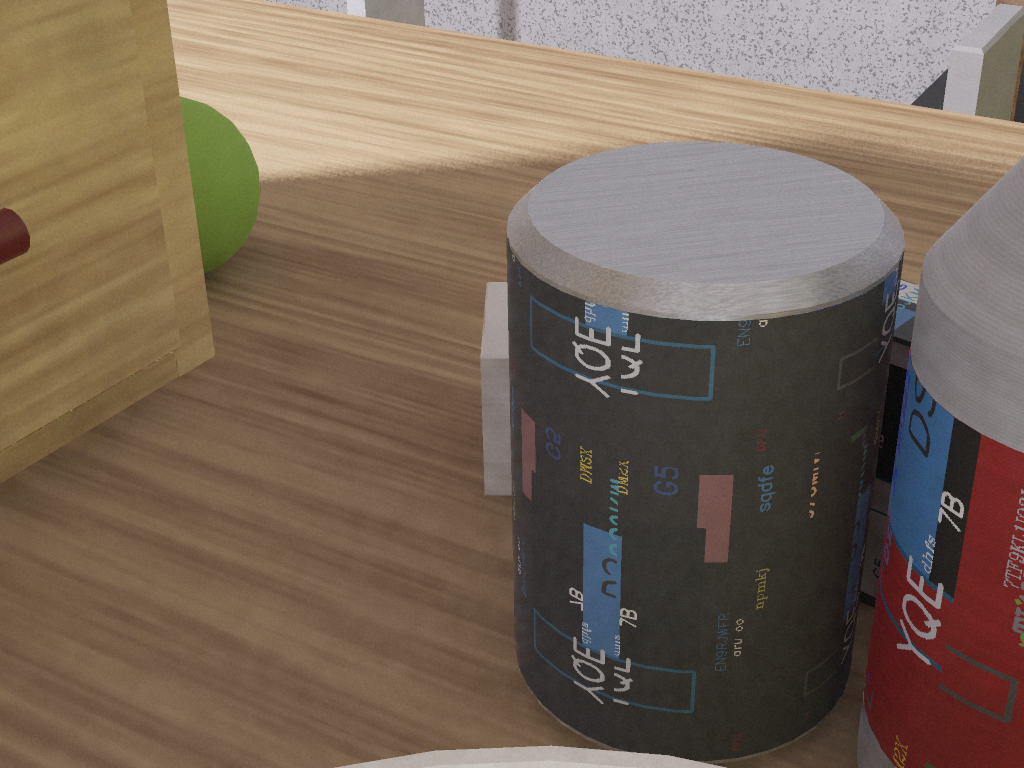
<question>Of pixel (188, 86) and pixel (514, 292), which is a longer way from the camera?</question>
<answer>pixel (188, 86)</answer>
<question>Is the can seen at (695, 440) or pixel (110, 35) the nearer one?</question>
<answer>the can seen at (695, 440)</answer>
<question>What depth would a depth sensor at the camera report for pixel (575, 381) in inches?</question>
<answer>10.3 in</answer>
<question>Tell me the distance from the viewpoint to pixel (634, 8). Answer in inches.</question>
<answer>108.9 in</answer>
<question>Which is closest to the camera between pixel (277, 317) and pixel (616, 639)?</question>
<answer>pixel (616, 639)</answer>
<question>How far is the can seen at (695, 440) away from pixel (634, 8) in inches?</question>
<answer>103.0 in</answer>
